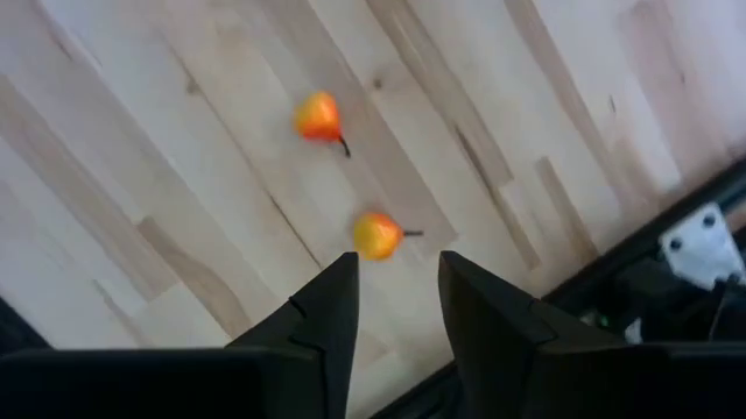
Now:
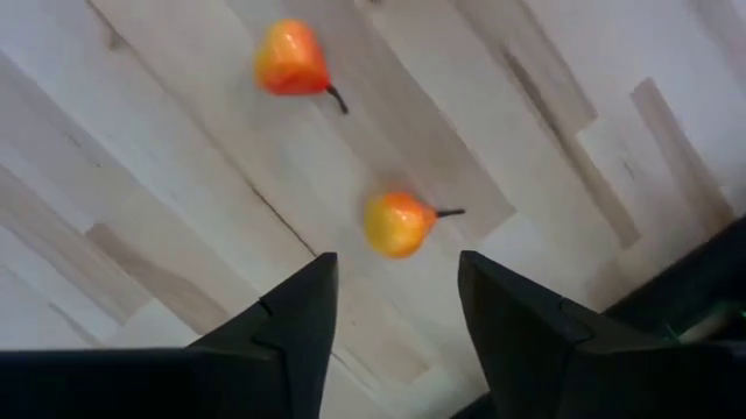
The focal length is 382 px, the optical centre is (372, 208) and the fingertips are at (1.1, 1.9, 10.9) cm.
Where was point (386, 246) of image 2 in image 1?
[368, 251]
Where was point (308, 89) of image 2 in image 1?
[328, 138]
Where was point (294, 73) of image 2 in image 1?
[322, 127]
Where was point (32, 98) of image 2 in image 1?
[121, 120]
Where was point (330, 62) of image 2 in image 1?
[342, 122]
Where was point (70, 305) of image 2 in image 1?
[109, 283]
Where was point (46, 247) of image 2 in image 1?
[100, 233]
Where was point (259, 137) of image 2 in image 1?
[285, 167]
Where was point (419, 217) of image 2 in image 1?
[394, 232]
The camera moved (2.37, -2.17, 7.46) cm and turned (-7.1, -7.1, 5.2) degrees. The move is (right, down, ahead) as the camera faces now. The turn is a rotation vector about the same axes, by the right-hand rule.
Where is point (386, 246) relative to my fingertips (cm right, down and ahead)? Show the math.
In image 1: (368, 251)
Lens distortion: small
Corrected for the turn = (368, 251) rotated by (7.1, 7.1, -5.2) degrees = (417, 202)
Shift in y = 202 - 246 = -44 px
Pixels from centre = 202 - 208 = -6 px
Depth = (focal length × move down - pixels from centre × move ahead) / shift = (382 × (-2.17) - (-6) × 7.46) / (-44) = (-828.94 - (-44.76)) / (-44) = -784.18 / (-44) = 17.8 cm
Right of the camera = (x - centre x) × depth / focal length = (386 - 372) × 17.8 / 382 = 0.7 cm
Down from the camera = (y - centre y) × depth / focal length = (246 - 208) × 17.8 / 382 = 1.8 cm
Offset = (right, down, depth) - fingertips = (0.7, 1.8, 17.8) - (1.1, 1.9, 10.9) = (-0.4, -0.1, 6.9) cm
Would the fingertips close on that exact spot? no
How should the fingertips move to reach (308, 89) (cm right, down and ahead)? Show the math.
In image 1: (328, 138)
Lens distortion: small
Corrected for the turn = (328, 138) rotated by (7.1, 7.1, -5.2) degrees = (366, 91)
Shift in x = 366 - 308 = 58 px
Pixels from centre = 366 - 372 = -6 px
Depth = (focal length × move right - pixels from centre × move ahead) / shift = (382 × 2.37 - (-6) × 7.46) / 58 = (905.34 - (-44.76)) / 58 = 950.1 / 58 = 16.4 cm
Right of the camera = (x - centre x) × depth / focal length = (308 - 372) × 16.4 / 382 = -2.7 cm
Down from the camera = (y - centre y) × depth / focal length = (89 - 208) × 16.4 / 382 = -5.1 cm
Offset = (right, down, depth) - fingertips = (-2.7, -5.1, 16.4) - (1.1, 1.9, 10.9) = (-3.8, -7.0, 5.5) cm
Would the fingertips close on that exact spot? no
